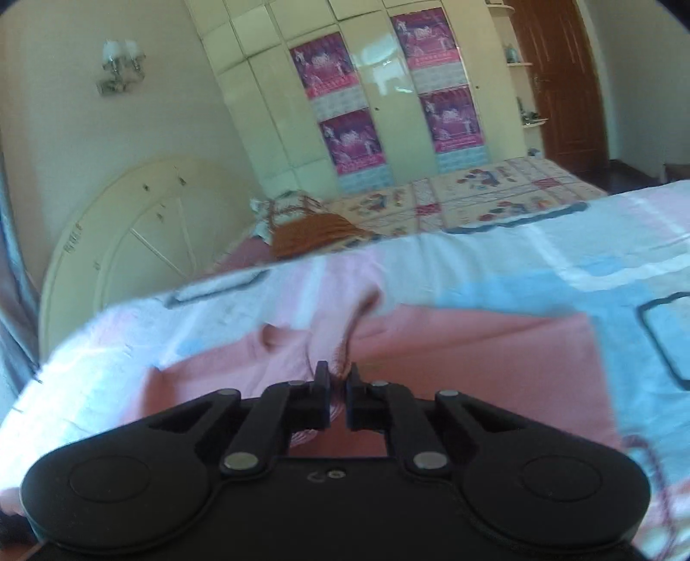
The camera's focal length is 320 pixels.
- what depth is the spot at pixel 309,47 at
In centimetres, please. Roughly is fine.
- About 177 cm
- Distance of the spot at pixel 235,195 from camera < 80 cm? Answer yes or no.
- No
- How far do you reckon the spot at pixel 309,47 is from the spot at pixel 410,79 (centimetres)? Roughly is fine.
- About 75 cm
